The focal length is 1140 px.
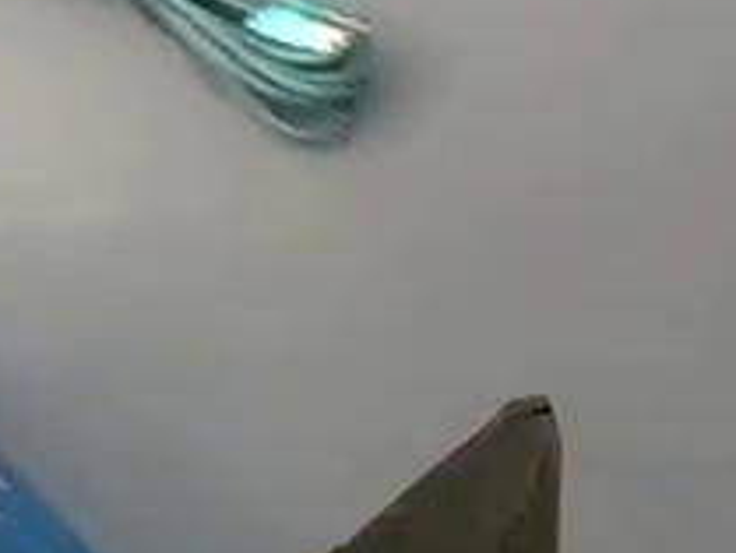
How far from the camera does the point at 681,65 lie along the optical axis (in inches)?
10.60

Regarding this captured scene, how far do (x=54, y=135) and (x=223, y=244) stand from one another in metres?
0.073

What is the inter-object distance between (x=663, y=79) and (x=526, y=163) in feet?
0.131

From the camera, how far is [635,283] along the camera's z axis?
0.854 ft

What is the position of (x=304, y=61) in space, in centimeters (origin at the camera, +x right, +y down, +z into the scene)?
(-1.5, -5.6, 30.3)

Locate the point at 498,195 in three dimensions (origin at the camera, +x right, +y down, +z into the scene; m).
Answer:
(0.033, -0.020, 0.283)

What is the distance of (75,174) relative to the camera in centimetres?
34.7

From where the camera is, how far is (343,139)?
12.14 inches

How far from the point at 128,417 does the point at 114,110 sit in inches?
3.58

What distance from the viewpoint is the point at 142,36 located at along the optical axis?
350 mm

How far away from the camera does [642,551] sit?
24.4 cm

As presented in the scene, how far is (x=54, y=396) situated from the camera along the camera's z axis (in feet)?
1.078

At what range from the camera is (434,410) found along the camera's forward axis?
0.276m

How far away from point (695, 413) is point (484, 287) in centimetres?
6.1

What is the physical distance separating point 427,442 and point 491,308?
35mm

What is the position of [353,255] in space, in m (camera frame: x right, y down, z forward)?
(-0.002, -0.006, 0.297)

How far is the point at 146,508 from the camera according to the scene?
306 millimetres
